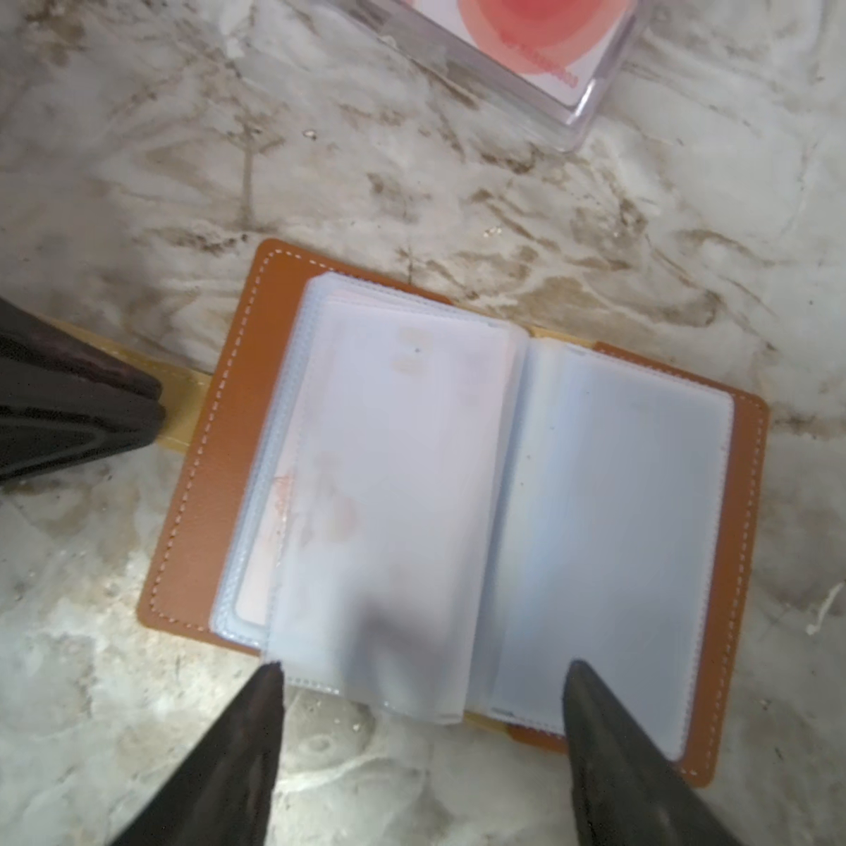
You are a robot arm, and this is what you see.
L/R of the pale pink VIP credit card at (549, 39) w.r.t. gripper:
right
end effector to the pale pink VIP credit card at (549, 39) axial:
10.6 cm
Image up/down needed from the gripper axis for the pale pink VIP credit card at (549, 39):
up
